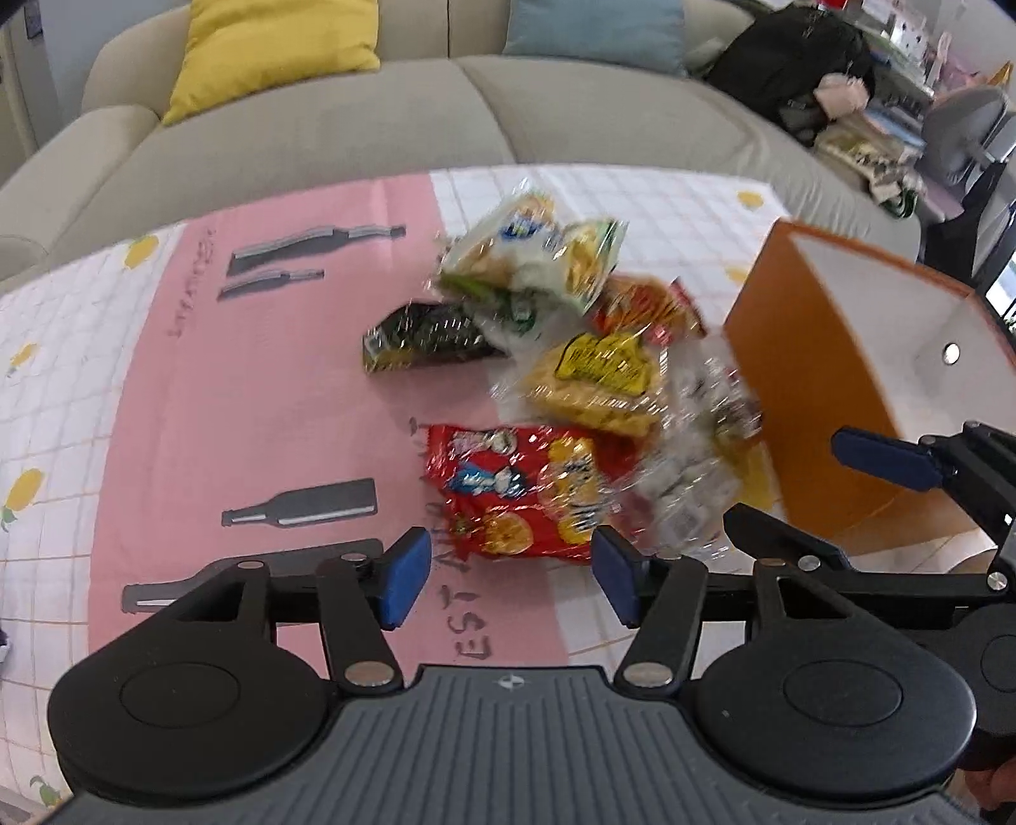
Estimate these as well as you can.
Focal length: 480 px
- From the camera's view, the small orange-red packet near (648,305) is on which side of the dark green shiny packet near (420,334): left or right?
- Right
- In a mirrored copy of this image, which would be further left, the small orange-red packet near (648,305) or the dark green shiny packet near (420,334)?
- The small orange-red packet
